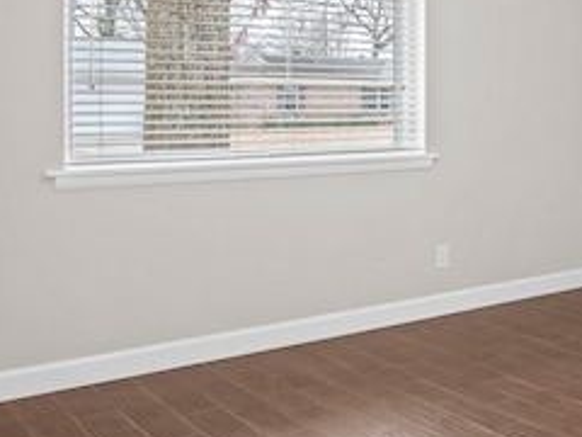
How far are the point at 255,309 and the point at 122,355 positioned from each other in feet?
2.14

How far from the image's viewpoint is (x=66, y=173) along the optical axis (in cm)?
389

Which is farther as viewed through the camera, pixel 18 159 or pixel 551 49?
pixel 551 49

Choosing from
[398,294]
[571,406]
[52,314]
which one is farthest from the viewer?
[398,294]

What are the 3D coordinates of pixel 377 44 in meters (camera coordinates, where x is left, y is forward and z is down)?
(-0.47, 4.66, -0.96)

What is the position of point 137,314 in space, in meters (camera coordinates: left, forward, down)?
(0.66, 4.12, 0.42)

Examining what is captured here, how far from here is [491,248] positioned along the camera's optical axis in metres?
5.09

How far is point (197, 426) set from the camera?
345 centimetres

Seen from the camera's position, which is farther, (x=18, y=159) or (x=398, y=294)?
(x=398, y=294)

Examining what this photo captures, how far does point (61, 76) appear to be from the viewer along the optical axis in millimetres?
3882

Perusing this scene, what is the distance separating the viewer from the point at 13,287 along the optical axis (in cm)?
387

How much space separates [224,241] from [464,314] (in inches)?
59.9

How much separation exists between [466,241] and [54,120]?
2.37 meters

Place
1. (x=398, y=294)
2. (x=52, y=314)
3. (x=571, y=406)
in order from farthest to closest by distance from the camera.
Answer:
(x=398, y=294) > (x=52, y=314) > (x=571, y=406)

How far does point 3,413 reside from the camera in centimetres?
373

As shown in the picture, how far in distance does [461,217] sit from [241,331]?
1471 millimetres

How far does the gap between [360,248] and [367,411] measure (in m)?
1.32

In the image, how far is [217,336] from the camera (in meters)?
4.29

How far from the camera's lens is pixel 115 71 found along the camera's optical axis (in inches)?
158

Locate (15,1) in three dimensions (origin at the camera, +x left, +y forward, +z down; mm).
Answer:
(1109, 3773, -912)

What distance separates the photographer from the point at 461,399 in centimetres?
352

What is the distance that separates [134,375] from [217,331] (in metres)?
0.42

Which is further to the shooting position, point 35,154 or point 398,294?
point 398,294
